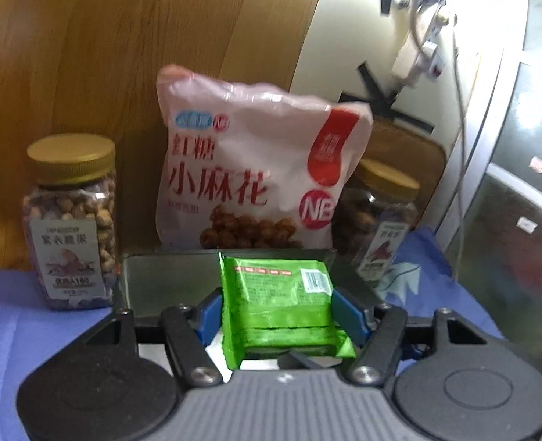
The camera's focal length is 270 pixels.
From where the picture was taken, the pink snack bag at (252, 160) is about 25 centimetres away.
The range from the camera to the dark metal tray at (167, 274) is 20 centimetres.
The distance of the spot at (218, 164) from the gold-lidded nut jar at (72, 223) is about 14 centimetres.
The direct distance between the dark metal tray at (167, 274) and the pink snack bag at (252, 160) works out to 13 centimetres.
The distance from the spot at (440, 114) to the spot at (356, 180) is 28 centimetres.
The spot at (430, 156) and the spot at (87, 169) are 52 centimetres apart.
